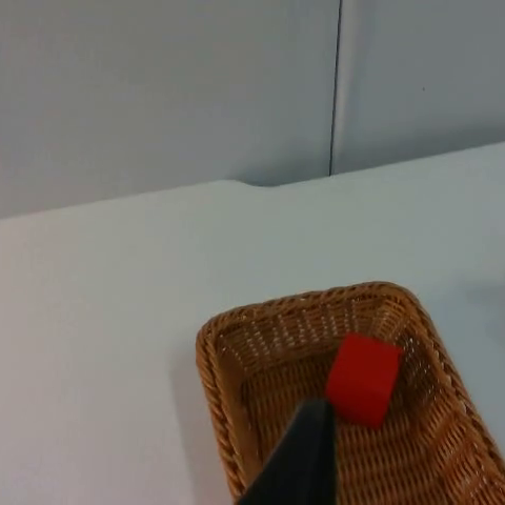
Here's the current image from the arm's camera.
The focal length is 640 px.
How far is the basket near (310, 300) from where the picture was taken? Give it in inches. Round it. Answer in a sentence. The camera is separated from the basket near (310, 300) by 21 inches.
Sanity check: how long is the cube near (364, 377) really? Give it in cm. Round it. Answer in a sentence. The actual length of the cube near (364, 377) is close to 7 centimeters.
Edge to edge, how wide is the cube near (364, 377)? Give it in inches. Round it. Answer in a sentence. The span of the cube near (364, 377) from edge to edge is 2 inches.
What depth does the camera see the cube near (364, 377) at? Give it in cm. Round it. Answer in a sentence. The camera sees the cube near (364, 377) at a depth of 48 centimeters.
